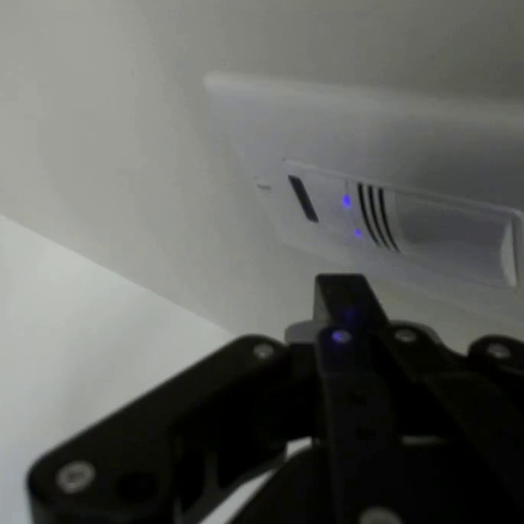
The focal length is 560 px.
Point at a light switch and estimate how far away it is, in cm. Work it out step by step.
Location: (455, 235)
Edges: (399, 231), (514, 249)
Apparent span = sqrt((514 - 399)^2 + (249 - 231)^2) = 116 px
True span: about 2.9 cm
Distance = focal length * true span / apparent span = 560 * 2.9 / 116 = 14.0 cm
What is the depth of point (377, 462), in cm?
8.0
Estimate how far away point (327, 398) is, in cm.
9.7
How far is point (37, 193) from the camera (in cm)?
38.2
